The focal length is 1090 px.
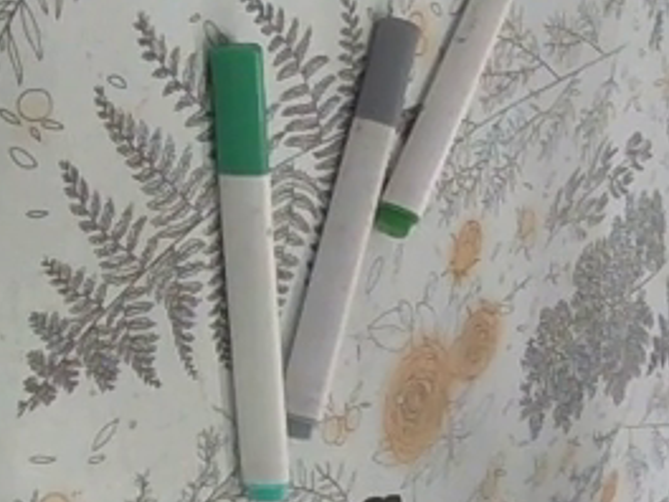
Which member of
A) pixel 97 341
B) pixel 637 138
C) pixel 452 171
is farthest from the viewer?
pixel 637 138

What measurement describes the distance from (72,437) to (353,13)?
140mm

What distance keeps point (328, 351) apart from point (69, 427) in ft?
0.266

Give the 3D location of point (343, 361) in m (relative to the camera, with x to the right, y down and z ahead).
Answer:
(0.004, 0.034, 0.336)

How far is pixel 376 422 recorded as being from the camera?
0.357 metres

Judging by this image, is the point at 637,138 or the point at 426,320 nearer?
the point at 426,320

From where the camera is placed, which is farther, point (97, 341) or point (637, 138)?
point (637, 138)

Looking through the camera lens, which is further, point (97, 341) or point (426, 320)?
point (426, 320)

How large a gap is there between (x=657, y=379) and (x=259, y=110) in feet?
1.220

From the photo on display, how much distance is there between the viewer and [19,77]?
0.760 ft

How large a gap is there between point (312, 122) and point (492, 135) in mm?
101

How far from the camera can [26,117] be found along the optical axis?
23.4 cm

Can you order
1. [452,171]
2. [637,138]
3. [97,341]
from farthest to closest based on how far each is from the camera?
[637,138] → [452,171] → [97,341]

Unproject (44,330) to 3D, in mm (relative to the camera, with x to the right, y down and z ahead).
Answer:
(-62, 18, 245)

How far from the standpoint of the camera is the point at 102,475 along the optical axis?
0.264 m

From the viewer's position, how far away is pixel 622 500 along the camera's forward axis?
565 millimetres

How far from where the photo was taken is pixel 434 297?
14.75 inches

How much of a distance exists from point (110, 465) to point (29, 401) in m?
0.031

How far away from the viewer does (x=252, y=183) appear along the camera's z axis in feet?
0.909

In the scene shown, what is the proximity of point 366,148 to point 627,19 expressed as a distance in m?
0.198

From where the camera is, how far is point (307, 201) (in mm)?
311

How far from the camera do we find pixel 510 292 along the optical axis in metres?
0.418

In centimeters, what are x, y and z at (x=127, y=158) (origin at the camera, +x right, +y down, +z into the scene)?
(-4.5, -2.0, 25.8)
